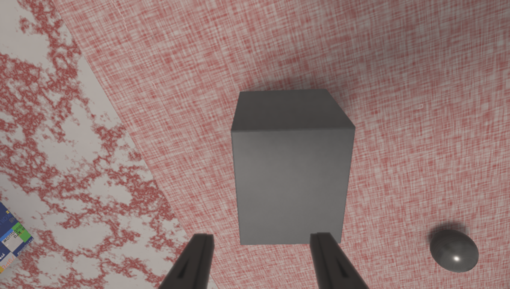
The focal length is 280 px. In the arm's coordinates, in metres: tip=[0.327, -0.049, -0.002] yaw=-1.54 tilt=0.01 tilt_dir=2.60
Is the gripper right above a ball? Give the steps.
Ball: at (454, 250)
Where the gripper would land: (261, 139)
Offset right in the picture ≈ 0.178 m
Offset up in the picture ≈ -0.140 m
Picture right, in the arm's axes = (cos(yaw), sin(yaw)) = (cos(-1.54), sin(-1.54)) = (0.031, -1.000)
Picture up, in the arm's axes = (-sin(yaw), cos(yaw)) = (1.000, 0.031)
Move = offset right × picture right + offset up × picture up = 0.178 × (0.031, -1.000) + (-0.140) × (1.000, 0.031) = (-0.134, -0.182) m
Goal = tip + move = (0.327, -0.049) + (-0.134, -0.182) = (0.193, -0.231) m
Length of the move = √((-0.134)² + (-0.182)²) = 0.226 m
Lined up (within 0.02 m)? 0.226 ≥ 0.02, so no
